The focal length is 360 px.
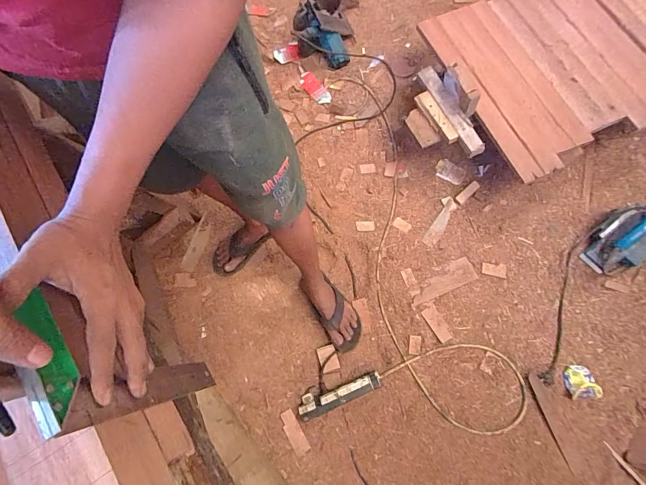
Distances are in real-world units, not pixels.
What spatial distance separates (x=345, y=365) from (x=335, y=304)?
18.7cm

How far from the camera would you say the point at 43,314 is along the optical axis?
0.291m

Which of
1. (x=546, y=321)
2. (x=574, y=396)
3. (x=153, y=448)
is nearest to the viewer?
(x=153, y=448)

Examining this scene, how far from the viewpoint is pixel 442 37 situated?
119.9 cm

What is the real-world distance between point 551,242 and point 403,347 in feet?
2.096

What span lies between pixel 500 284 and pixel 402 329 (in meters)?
0.365

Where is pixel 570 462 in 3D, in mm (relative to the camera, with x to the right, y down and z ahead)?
(683, 607, 986)

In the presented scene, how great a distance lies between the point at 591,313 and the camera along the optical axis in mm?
1161

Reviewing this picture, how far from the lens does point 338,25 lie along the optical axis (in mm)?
1456

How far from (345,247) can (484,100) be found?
664 mm

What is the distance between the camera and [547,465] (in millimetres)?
1000

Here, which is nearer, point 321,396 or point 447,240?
point 321,396

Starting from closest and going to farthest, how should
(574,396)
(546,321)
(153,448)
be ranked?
(153,448)
(574,396)
(546,321)

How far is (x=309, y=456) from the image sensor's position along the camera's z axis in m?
1.039

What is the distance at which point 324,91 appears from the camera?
1.436 meters

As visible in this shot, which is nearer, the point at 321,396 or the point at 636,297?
the point at 321,396

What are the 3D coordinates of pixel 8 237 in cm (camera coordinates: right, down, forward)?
(-27.8, -0.4, 31.6)

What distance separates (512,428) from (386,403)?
0.362 meters

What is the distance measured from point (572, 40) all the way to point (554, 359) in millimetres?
1092

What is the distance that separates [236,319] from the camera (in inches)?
46.38

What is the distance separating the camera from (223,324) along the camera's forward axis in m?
1.170

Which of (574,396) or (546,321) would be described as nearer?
(574,396)

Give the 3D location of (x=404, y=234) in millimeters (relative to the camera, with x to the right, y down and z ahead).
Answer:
(277, -28, 1206)
